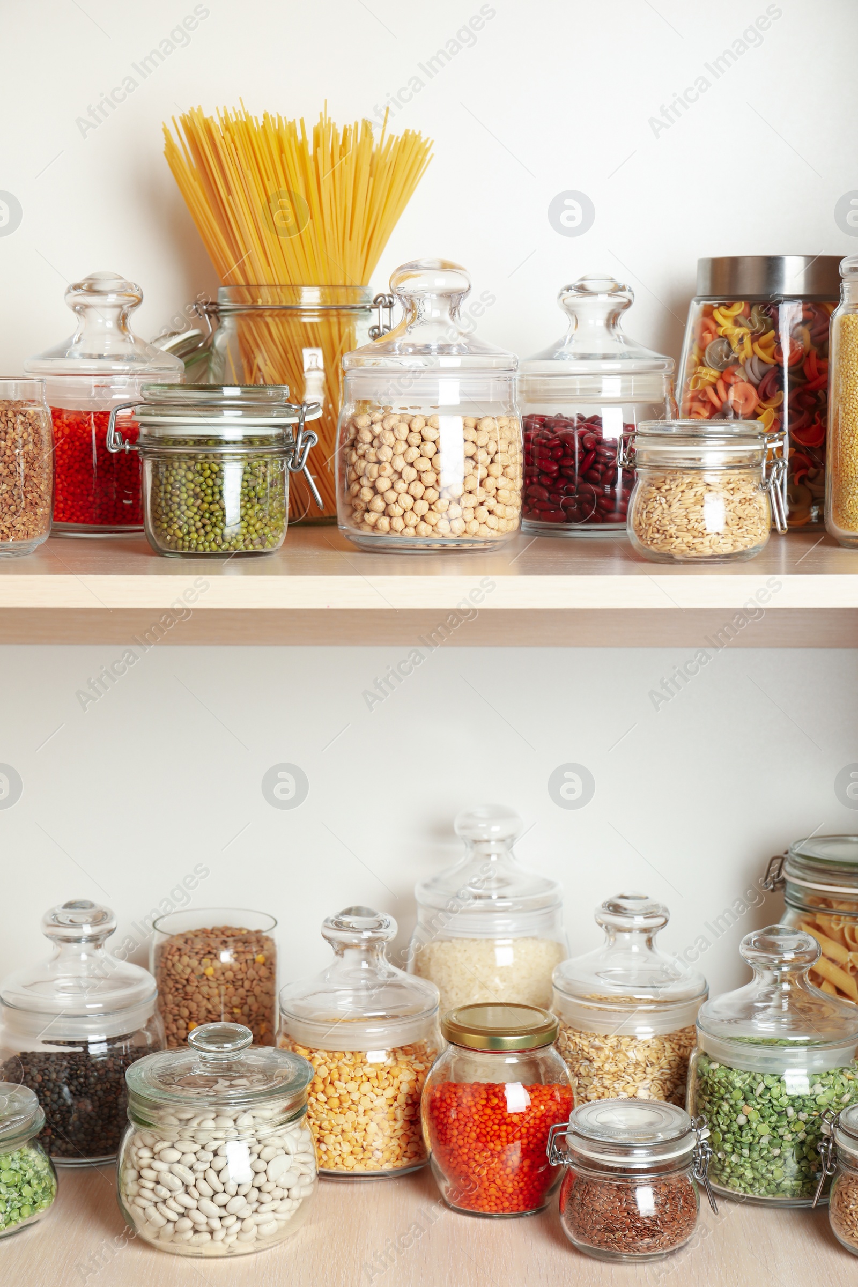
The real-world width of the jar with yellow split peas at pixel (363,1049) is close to 0.10 m.
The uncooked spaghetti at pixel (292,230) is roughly 0.13 m across.
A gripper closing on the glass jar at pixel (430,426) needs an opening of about 0.11 m.
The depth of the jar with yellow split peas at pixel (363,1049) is 1.21 m.
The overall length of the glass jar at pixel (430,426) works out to 0.17 m.
